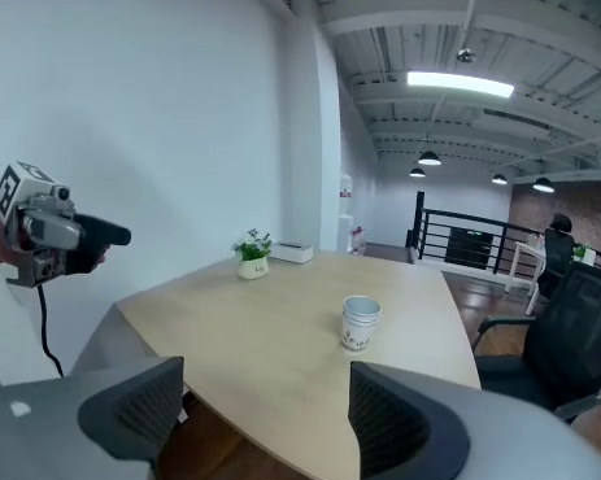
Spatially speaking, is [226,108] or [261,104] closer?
[226,108]

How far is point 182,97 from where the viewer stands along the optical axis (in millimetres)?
666

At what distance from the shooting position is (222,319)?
462 mm

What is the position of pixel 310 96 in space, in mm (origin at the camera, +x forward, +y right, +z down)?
(1337, 113, -1066)

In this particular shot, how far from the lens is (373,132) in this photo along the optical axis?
4.892 m

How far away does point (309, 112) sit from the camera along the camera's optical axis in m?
1.370

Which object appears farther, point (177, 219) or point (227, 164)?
point (227, 164)

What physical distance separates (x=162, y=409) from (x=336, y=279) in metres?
0.749

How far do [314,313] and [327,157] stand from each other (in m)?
1.321

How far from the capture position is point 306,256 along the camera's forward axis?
0.959 meters

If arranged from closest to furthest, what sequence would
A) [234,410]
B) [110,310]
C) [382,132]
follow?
[234,410] < [110,310] < [382,132]

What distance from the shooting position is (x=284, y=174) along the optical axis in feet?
4.717

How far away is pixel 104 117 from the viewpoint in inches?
16.05

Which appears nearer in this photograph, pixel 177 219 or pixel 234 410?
pixel 234 410

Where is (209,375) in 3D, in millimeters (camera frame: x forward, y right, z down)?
(283, -161, 251)

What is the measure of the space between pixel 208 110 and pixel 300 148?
2.575ft

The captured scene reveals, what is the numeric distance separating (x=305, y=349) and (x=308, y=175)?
1.308 m

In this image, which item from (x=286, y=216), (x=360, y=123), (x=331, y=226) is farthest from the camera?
(x=360, y=123)

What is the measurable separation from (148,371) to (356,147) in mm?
4521

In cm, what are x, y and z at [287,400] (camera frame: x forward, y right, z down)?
(25.8, -1.1, 26.0)

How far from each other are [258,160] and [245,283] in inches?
31.76

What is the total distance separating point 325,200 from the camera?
154.2cm

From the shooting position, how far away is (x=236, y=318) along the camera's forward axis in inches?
18.69
